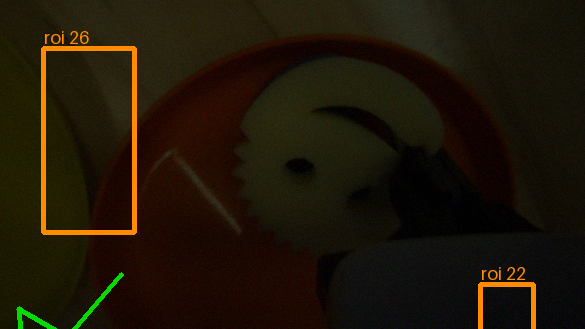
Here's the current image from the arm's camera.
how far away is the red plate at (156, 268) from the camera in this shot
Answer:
205 mm
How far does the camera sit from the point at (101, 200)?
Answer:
165 mm
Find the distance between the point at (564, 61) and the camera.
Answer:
195 mm
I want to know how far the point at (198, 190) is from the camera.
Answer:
191 mm
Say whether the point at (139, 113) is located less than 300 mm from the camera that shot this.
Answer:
yes
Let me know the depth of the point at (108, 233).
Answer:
178 mm
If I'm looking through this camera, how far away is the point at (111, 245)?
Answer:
183 mm
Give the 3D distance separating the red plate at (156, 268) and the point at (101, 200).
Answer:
63 mm
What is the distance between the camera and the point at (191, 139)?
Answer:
181 mm
